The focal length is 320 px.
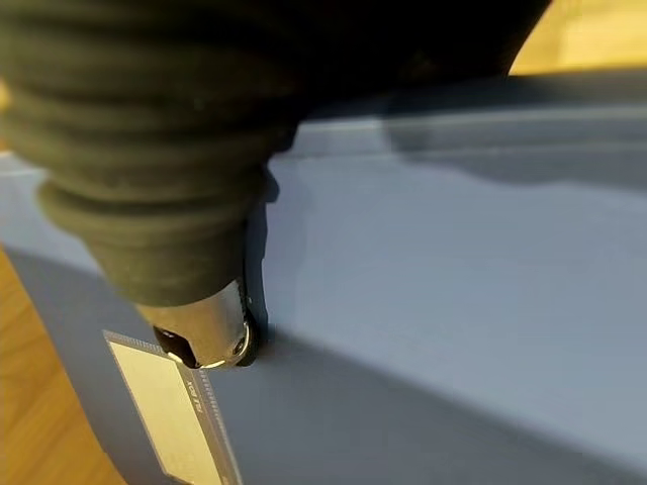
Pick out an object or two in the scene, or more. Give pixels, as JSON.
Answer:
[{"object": "pale label", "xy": [166, 405]}]

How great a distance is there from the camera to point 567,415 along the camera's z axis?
5.69 inches

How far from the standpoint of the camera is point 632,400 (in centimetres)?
13.0

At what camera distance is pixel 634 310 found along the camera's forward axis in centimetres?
11.5

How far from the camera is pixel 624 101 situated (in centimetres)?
9.5

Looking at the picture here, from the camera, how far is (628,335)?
0.392 ft
